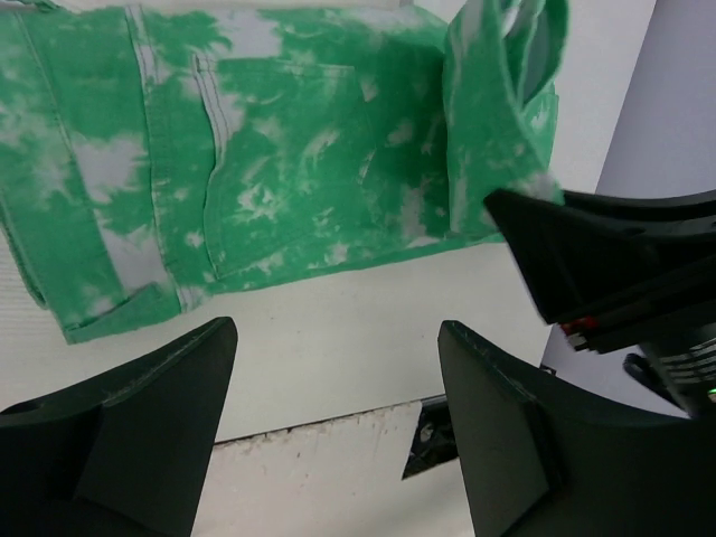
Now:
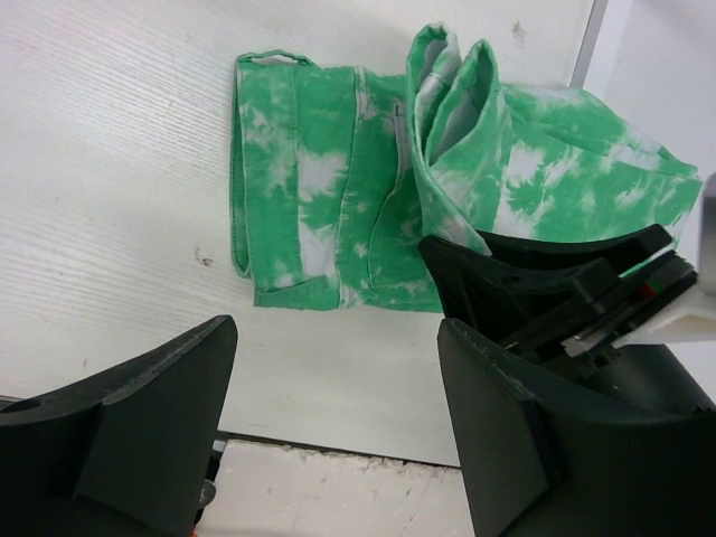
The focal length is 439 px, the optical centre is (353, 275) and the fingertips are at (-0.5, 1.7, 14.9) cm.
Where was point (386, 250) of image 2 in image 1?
[226, 231]
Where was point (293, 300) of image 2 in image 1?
[120, 324]
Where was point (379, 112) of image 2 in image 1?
[175, 70]
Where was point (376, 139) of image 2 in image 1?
[178, 108]
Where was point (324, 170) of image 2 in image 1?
[118, 160]
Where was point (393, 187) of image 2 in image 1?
[215, 163]
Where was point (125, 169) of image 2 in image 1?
out of view
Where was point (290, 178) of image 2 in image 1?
[70, 179]
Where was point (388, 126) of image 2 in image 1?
[191, 88]
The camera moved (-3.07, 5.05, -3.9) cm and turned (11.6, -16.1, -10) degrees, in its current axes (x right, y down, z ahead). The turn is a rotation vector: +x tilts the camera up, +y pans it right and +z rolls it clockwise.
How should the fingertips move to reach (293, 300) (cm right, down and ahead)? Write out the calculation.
Same point in image 1: (120, 324)
Lens distortion: small
With the camera's turn undone = (120, 324) rotated by (-11.6, 16.1, 10) degrees = (244, 379)
Parallax in y = 379 − 300 = 79 px
Pixels from centre = 379 − 275 = 104 px
Depth = (focal length × move down − pixels from centre × move ahead) / parallax = (439 × 5.05 − 104 × (-3.9)) / 79 = (2216.95 − (-405.6)) / 79 = 2622.55 / 79 = 33.2 cm
Right of the camera = (x − centre x) × depth / focal length = (293 − 353) × 33.2 / 439 = -4.5 cm
Down from the camera = (y − centre y) × depth / focal length = (300 − 275) × 33.2 / 439 = 1.9 cm
From the fingertips = (right, down, depth) − fingertips = (-4.5, 1.9, 33.2) − (-0.5, 1.7, 14.9) = (-4.0, 0.2, 18.3) cm
Would closing now pinch that exact spot? no
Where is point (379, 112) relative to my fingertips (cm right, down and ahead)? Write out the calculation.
Same point in image 1: (175, 70)
Lens distortion: small
With the camera's turn undone = (175, 70) rotated by (-11.6, 16.1, 10) degrees = (340, 165)
Parallax in y = 165 − 112 = 53 px
Pixels from centre = 165 − 275 = -110 px
Depth = (focal length × move down − pixels from centre × move ahead) / parallax = (439 × 5.05 − (-110) × (-3.9)) / 53 = (2216.95 − 429) / 53 = 1787.95 / 53 = 33.7 cm
Right of the camera = (x − centre x) × depth / focal length = (379 − 353) × 33.7 / 439 = 2.0 cm
Down from the camera = (y − centre y) × depth / focal length = (112 − 275) × 33.7 / 439 = -12.5 cm
From the fingertips = (right, down, depth) − fingertips = (2.0, -12.5, 33.7) − (-0.5, 1.7, 14.9) = (2.5, -14.2, 18.8) cm
Would closing now pinch that exact spot? no
